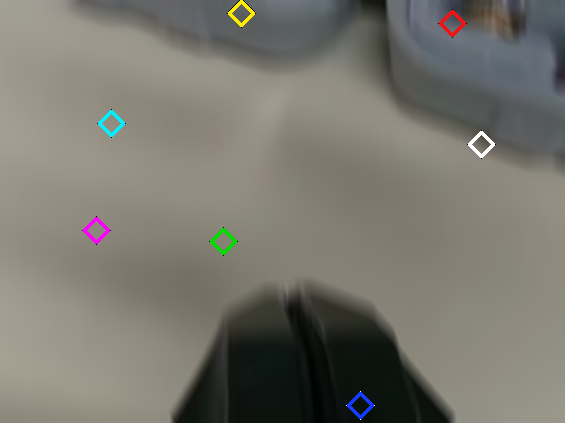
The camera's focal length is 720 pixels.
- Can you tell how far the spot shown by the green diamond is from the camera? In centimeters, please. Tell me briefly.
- Around 14.6 centimetres.
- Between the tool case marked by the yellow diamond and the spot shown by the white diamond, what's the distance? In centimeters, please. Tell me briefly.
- ~5.8 centimetres
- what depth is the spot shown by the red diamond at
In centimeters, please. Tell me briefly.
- About 14.8 centimetres from the camera.
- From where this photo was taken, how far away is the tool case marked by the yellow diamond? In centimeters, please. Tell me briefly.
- Looks like 15.8 centimetres.
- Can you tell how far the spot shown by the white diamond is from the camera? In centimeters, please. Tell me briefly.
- The camera is 15.7 centimetres from the spot shown by the white diamond.
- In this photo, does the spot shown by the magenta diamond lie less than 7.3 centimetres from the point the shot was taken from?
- No
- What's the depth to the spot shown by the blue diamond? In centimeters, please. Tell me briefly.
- That's 6.7 centimetres.
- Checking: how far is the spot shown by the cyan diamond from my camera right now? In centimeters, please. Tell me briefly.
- Maybe 15.9 centimetres.
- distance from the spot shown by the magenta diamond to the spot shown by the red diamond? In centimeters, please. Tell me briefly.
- The distance is about 8.2 centimetres.
